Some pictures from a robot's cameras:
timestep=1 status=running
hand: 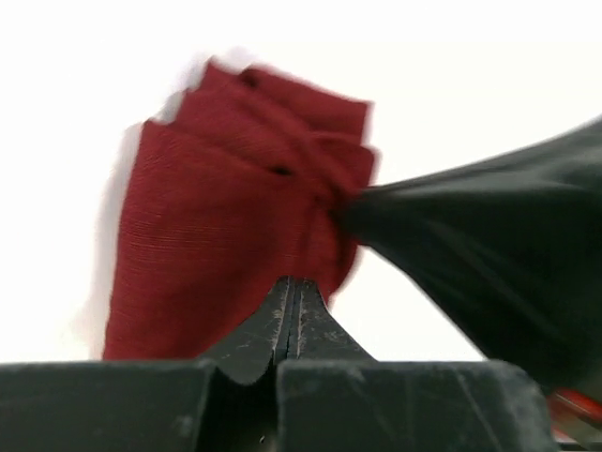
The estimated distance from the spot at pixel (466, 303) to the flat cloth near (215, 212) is 9.0 centimeters.
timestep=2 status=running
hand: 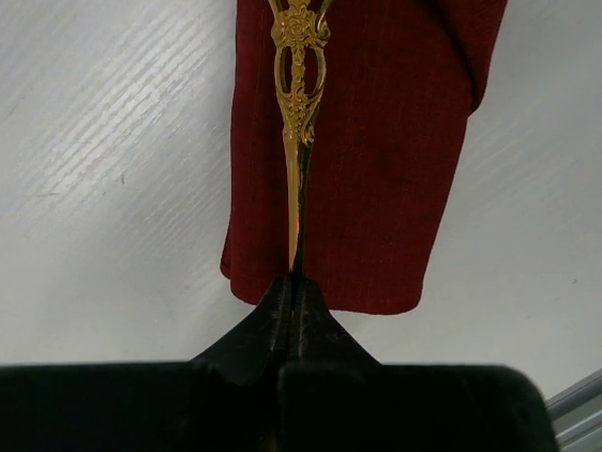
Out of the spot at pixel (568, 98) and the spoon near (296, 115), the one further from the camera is the spot at pixel (568, 98).
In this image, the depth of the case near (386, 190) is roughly 15.4 centimeters.
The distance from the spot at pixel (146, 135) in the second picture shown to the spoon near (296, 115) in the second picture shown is 7.1 centimeters.
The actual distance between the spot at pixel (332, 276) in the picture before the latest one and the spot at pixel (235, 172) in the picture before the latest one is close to 6.0 centimeters.
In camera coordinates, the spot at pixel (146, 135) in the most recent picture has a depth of 16.4 centimeters.
